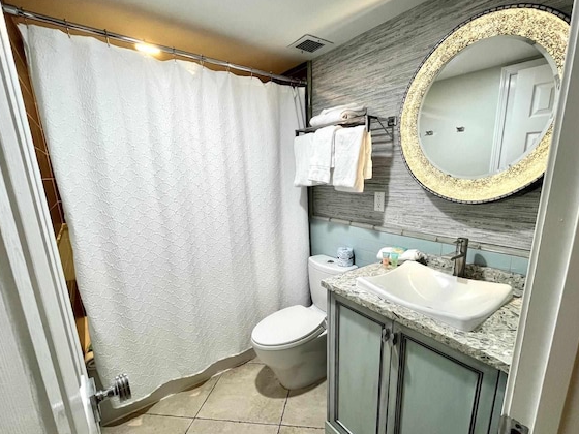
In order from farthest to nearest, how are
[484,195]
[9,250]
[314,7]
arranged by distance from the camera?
[314,7] → [484,195] → [9,250]

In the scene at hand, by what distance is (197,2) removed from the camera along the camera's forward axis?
133 centimetres

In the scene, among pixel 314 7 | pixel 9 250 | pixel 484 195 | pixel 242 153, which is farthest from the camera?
pixel 242 153

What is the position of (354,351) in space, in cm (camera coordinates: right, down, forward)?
(29, 60, 115)

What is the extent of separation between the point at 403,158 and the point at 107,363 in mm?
1960

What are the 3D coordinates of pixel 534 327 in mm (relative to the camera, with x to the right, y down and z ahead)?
(382, 172, 392)

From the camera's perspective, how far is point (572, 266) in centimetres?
35

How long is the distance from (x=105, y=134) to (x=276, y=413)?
1818 mm

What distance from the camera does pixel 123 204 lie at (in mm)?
1471

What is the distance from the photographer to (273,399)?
166 cm

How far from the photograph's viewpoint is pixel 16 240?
1.17ft

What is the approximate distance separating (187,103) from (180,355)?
1.58m

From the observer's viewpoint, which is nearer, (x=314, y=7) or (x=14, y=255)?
(x=14, y=255)

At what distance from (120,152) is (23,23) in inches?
26.3

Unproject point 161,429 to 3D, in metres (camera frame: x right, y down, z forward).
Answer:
(-0.73, 1.22, 1.51)

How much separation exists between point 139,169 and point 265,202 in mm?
807

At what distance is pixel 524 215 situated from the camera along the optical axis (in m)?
1.04

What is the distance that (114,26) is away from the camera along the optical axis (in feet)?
5.11

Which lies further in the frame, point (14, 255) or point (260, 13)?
point (260, 13)

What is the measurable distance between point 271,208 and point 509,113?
4.71ft

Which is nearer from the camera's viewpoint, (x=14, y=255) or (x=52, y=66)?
(x=14, y=255)

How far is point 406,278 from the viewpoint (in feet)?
4.11

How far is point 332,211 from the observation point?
1.99 metres
